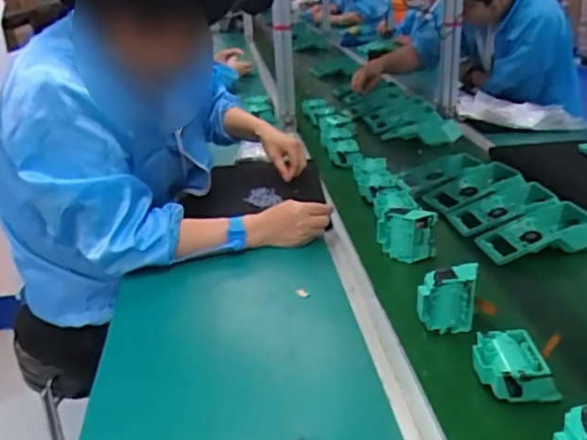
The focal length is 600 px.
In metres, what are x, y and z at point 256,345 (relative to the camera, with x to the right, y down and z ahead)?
(-0.046, 0.160, 0.772)

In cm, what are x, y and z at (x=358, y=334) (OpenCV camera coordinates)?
(7.8, 13.5, 70.3)

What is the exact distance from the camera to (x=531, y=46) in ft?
5.78

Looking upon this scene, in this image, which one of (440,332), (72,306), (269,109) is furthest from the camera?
(269,109)

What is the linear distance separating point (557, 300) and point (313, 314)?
0.34 metres

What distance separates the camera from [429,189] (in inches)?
43.84

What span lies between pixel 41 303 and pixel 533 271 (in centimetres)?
77.2

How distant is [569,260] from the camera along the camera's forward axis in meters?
0.88

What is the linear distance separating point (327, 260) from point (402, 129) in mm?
733

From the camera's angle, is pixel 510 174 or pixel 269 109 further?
pixel 269 109

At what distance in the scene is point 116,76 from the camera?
2.929 ft

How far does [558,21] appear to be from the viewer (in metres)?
1.67

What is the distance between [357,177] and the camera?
1.14 metres

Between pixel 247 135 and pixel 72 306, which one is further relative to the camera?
pixel 247 135

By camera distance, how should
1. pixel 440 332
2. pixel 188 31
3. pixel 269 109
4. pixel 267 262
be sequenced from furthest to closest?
pixel 269 109 → pixel 267 262 → pixel 188 31 → pixel 440 332

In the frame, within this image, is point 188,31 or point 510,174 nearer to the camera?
point 188,31

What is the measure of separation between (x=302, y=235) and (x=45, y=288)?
420 mm

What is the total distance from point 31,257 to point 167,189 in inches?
9.26

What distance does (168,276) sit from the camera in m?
0.88

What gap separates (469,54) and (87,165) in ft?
5.04

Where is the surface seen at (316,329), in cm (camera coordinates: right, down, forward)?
(3.0, 13.6, 74.5)

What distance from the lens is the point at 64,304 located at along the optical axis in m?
0.99

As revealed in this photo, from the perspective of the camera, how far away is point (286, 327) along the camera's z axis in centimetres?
76.7
